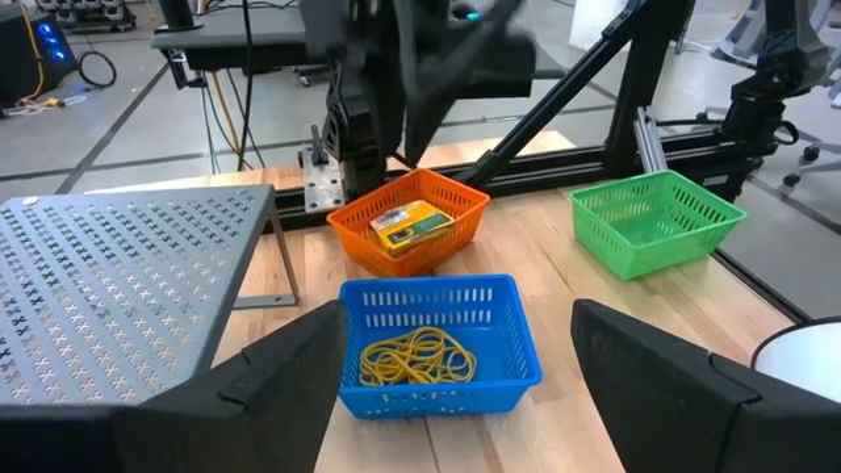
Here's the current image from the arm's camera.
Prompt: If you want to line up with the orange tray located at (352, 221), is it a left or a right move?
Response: Easy: left.

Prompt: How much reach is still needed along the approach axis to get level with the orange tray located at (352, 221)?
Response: Still 36.2 cm.

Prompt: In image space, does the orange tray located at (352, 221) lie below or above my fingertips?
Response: The orange tray located at (352, 221) appears above the fingertips in the image.

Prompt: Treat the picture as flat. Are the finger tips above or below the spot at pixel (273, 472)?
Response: In the picture, the finger tips are above the spot at pixel (273, 472).

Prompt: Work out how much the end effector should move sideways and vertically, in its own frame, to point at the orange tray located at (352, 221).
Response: It's 9.2 cm to the left and 8.8 cm down in the gripper's frame.

